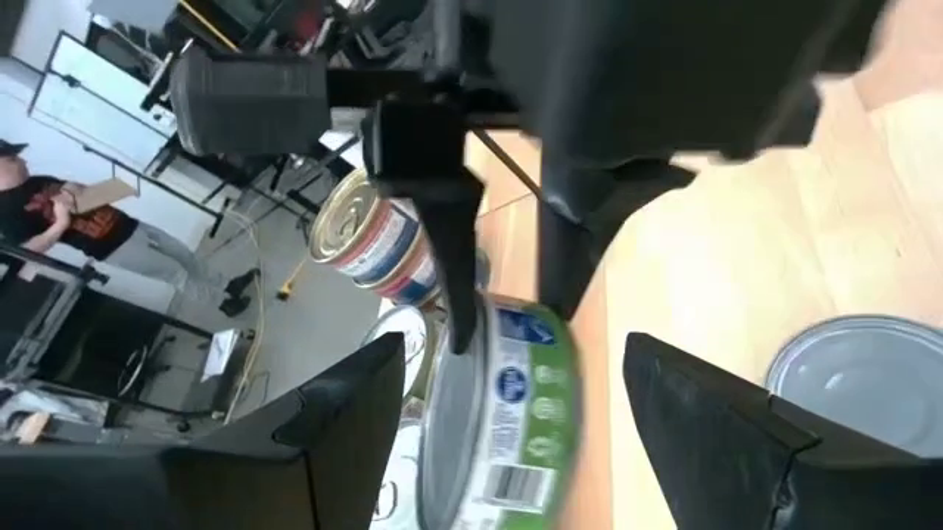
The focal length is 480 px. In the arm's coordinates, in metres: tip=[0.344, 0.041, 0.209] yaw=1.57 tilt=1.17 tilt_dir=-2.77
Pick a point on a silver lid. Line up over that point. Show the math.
Silver lid: pixel (856, 370)
Spot straight below the gripper: (780, 514)
Error right in the image ~ 0.059 m
Error up in the image ~ 0.049 m
Image right, in the arm's axes = (cos(yaw), sin(yaw)) = (cos(1.57), sin(1.57)) = (0.001, 1.000)
Image up, in the arm's axes = (-sin(yaw), cos(yaw)) = (-1.000, 0.001)
Move = error right * image right + error up * image up = 0.059 * (0.001, 1.000) + 0.049 * (-1.000, 0.001) = (-0.049, 0.059) m
New position = tip + move = (0.344, 0.041) + (-0.049, 0.059) = (0.295, 0.100) m
Length of the move = sqrt((-0.049)**2 + 0.059**2) = 0.077 m
Lined up to begin with (within 0.02 m)? 0.077 >= 0.02, so no
